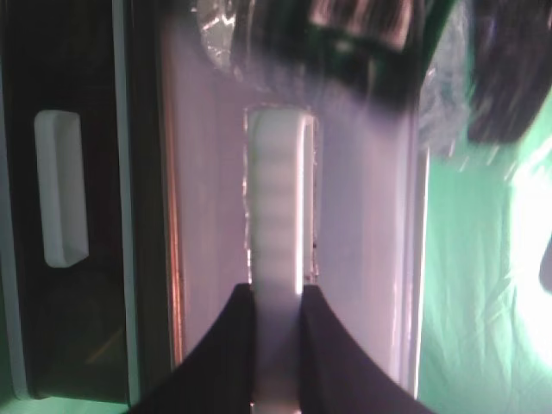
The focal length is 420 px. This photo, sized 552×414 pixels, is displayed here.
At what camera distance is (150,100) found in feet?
0.92

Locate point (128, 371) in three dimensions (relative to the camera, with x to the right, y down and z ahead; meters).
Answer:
(-0.106, 0.128, 0.305)

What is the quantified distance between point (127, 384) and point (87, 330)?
0.158 ft

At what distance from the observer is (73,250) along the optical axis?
0.948 ft

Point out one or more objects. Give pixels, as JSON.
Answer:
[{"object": "top drawer", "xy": [362, 216]}]

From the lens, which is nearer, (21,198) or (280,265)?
(280,265)

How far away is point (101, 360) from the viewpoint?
0.31m

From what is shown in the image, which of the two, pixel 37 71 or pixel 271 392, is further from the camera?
pixel 37 71

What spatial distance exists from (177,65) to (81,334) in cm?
20.2

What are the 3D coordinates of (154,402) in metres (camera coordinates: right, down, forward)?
(-0.019, 0.032, 0.065)

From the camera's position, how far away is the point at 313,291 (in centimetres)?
11.0

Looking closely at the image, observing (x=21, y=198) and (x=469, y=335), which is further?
(x=469, y=335)

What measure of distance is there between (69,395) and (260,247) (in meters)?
0.30

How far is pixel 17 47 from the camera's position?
0.967 feet

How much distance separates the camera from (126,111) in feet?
0.93

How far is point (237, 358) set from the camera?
0.08 meters

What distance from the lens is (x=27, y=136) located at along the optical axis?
0.971ft

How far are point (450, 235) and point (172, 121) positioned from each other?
0.35 metres
